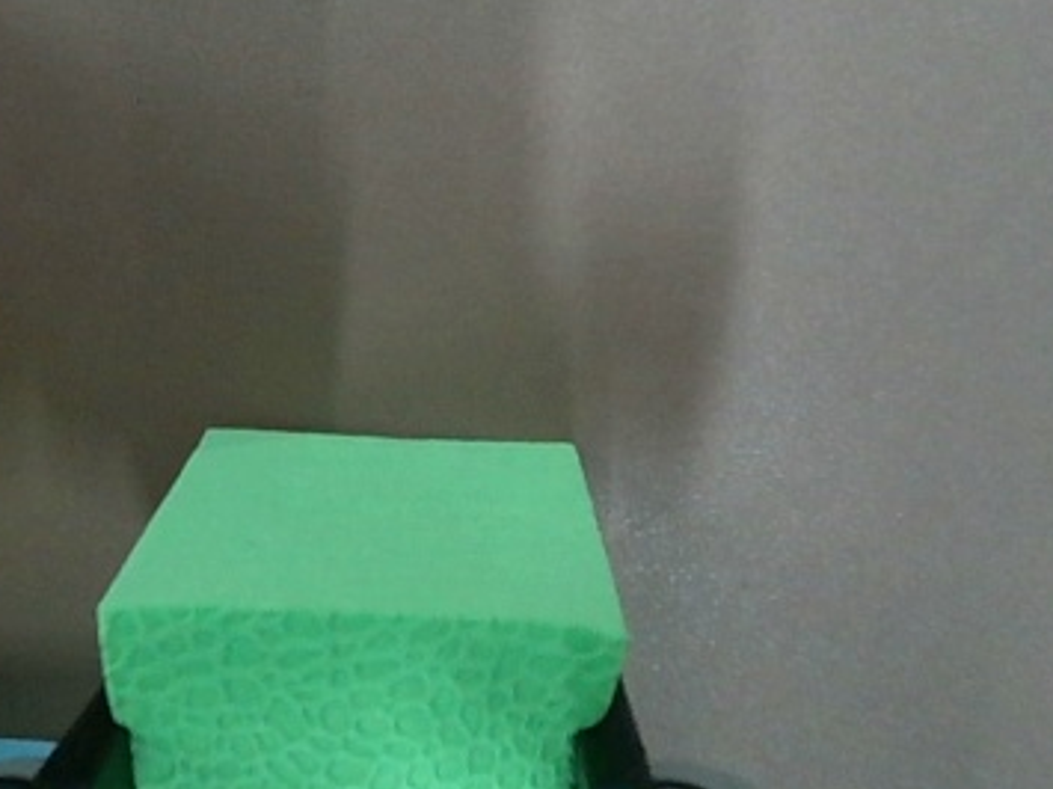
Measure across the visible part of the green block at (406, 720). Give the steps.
Physical span ≈ 5.2 cm
Edge pixels: (126, 720), (591, 720)
Span in pixels = 591 − 126 = 465 px
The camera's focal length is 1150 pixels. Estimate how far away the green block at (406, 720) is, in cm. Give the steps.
Depth = focal length × physical span / span in pixels = 1150 × 5.2 / 465 = 12.9 cm
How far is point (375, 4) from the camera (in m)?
0.173
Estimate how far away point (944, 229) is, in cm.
17.4
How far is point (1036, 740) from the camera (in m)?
0.190
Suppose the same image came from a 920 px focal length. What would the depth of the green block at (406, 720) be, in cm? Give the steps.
Depth = focal length × physical span / span in pixels = 920 × 5.2 / 465 = 10.3 cm
